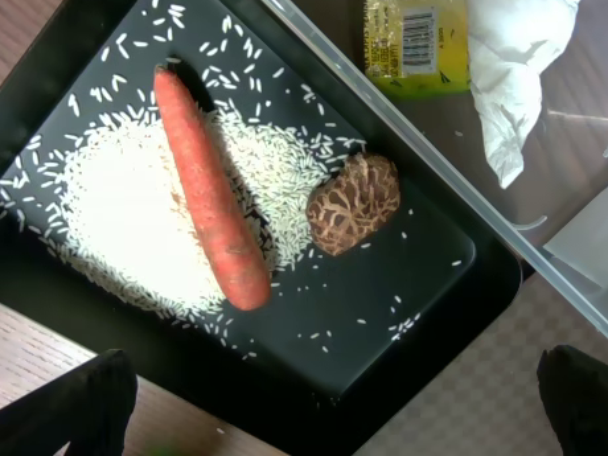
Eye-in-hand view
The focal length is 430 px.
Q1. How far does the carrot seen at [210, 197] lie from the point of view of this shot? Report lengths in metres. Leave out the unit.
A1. 0.221

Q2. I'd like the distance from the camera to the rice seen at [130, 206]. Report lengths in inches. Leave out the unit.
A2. 9.4

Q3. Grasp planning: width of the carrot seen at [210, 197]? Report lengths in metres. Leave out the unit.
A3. 0.024

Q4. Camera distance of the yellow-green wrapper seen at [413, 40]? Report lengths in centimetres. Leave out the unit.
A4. 21.1

